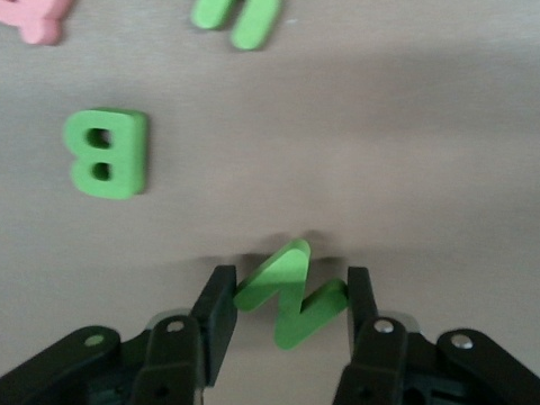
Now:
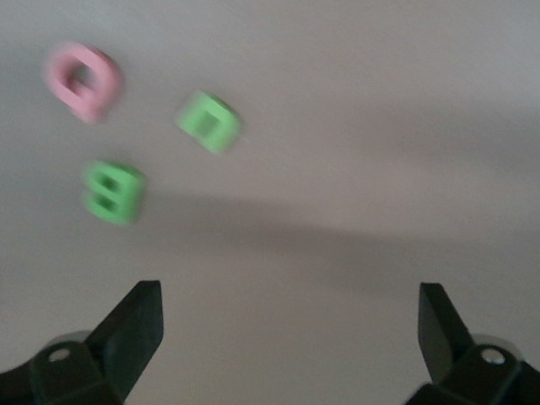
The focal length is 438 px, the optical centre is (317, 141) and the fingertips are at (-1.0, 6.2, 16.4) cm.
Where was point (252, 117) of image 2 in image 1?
out of view
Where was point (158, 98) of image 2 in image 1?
out of view
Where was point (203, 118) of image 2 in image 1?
out of view
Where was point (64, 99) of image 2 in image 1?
out of view
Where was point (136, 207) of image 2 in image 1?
[143, 164]
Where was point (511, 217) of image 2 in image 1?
out of view
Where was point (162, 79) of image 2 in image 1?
out of view
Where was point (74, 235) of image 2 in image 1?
[63, 232]
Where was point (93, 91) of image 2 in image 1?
out of view
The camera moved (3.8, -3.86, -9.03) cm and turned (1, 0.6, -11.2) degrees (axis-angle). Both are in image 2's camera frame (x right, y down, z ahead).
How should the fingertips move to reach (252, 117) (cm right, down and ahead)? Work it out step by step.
Match in image 1: out of view, so can't triangulate
Depth by eye ~ 24.0 cm
Right of the camera = (x - centre x) * depth / focal length = (252 - 317) * 24.0 / 438 = -3.6 cm
Down from the camera = (y - centre y) * depth / focal length = (117 - 141) * 24.0 / 438 = -1.3 cm
From the fingertips = (right, down, depth) - fingertips = (-3.6, -1.3, 24.0) - (-1.0, 6.2, 16.4) = (-2.6, -7.5, 7.6) cm
Between the fingers? no
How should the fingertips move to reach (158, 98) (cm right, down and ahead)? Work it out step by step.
Match in image 1: out of view, so can't triangulate
Depth by eye ~ 24.0 cm
Right of the camera = (x - centre x) * depth / focal length = (158 - 317) * 24.0 / 438 = -8.7 cm
Down from the camera = (y - centre y) * depth / focal length = (98 - 141) * 24.0 / 438 = -2.4 cm
From the fingertips = (right, down, depth) - fingertips = (-8.7, -2.4, 24.0) - (-1.0, 6.2, 16.4) = (-7.7, -8.6, 7.6) cm
Between the fingers? no
